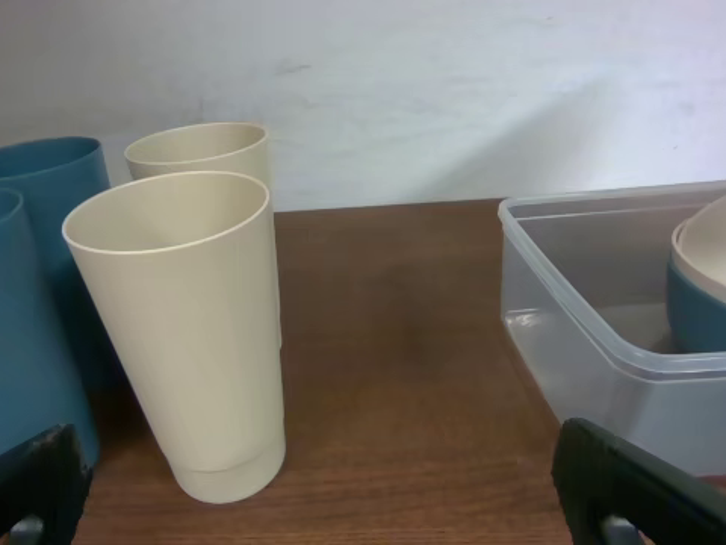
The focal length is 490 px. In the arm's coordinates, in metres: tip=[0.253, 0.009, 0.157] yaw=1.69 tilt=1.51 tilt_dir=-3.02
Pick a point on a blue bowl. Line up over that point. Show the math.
Blue bowl: pixel (711, 327)
Going straight down, the gripper lands: below the picture
Gap right in the picture ≈ 0.225 m
Gap up in the picture ≈ 0.170 m
Picture right, in the arm's axes = (cos(yaw), sin(yaw)) = (cos(1.69), sin(1.69)) = (-0.119, 0.993)
Picture up, in the arm's axes = (-sin(yaw), cos(yaw)) = (-0.993, -0.119)
Move = gap right · picture right + gap up · picture up = 0.225 · (-0.119, 0.993) + 0.170 · (-0.993, -0.119) = (-0.196, 0.203) m
Target = tip + move = (0.253, 0.009) + (-0.196, 0.203) = (0.057, 0.212) m
Distance to move = √((-0.196)² + 0.203²) = 0.282 m
Lined up before moving (within 0.02 m)? 0.282 ≥ 0.02, so no
